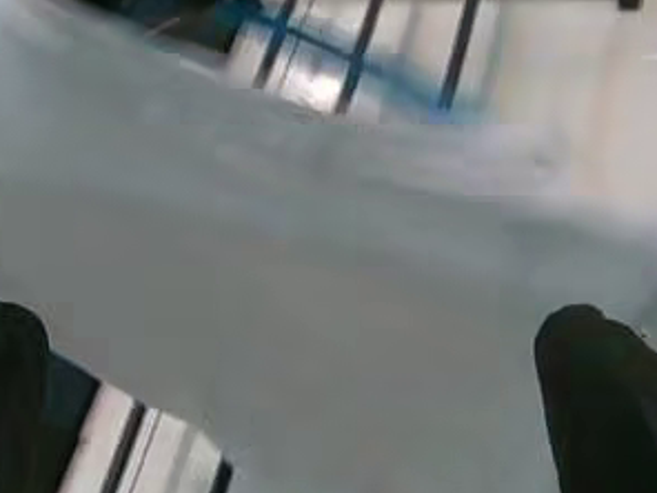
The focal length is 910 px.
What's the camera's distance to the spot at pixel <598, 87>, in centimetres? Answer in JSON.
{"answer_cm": 99.0}
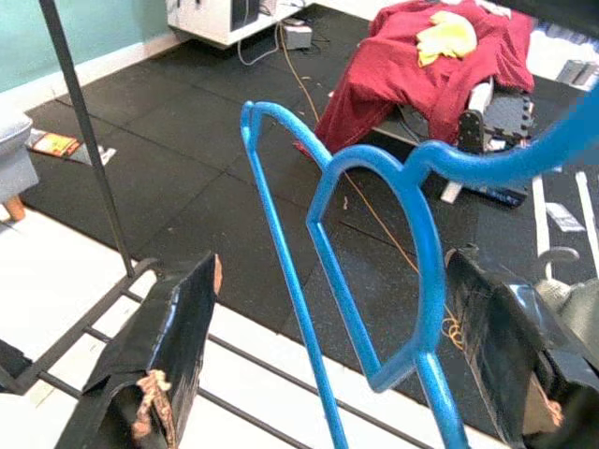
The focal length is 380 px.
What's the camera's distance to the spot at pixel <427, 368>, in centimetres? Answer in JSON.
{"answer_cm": 9.3}
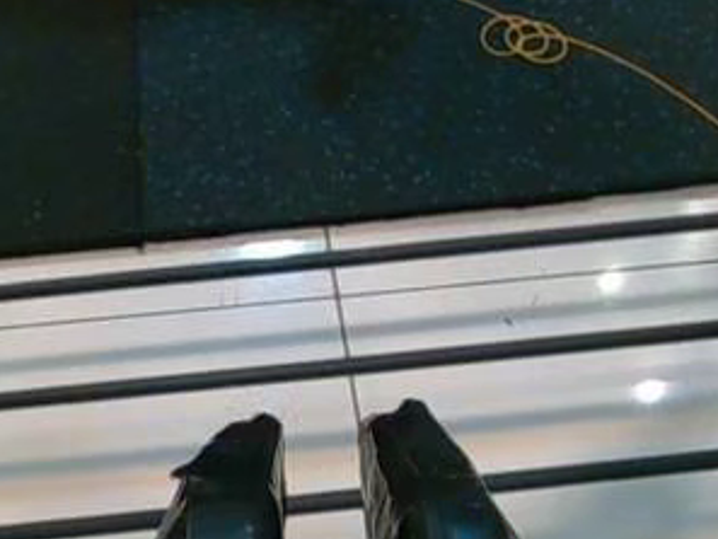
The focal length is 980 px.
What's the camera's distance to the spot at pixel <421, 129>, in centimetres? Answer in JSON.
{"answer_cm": 103.2}
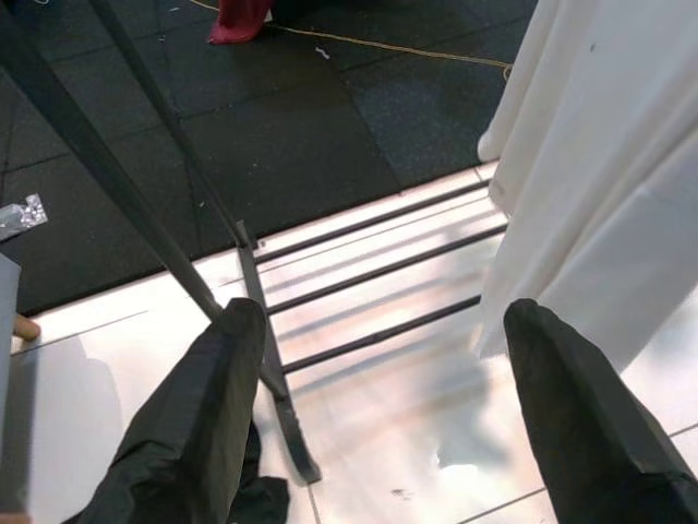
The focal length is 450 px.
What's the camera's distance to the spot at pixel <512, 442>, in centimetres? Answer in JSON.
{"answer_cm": 70.6}
